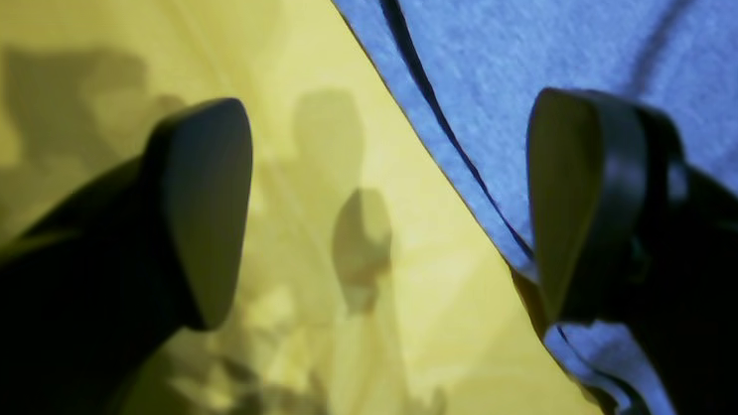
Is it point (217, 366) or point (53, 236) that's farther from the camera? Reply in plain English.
In this photo, of point (217, 366) and point (53, 236), the more distant one is point (217, 366).
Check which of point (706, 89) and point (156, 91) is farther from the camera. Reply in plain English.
Between point (706, 89) and point (156, 91), the more distant from the lens is point (706, 89).
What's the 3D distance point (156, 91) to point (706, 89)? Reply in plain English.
Point (706, 89) lies at a distance from point (156, 91) of about 24.2 cm.
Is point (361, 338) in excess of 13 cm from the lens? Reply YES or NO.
YES.
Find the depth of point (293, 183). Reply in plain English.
From where the picture was taken, point (293, 183) is about 19.6 cm away.
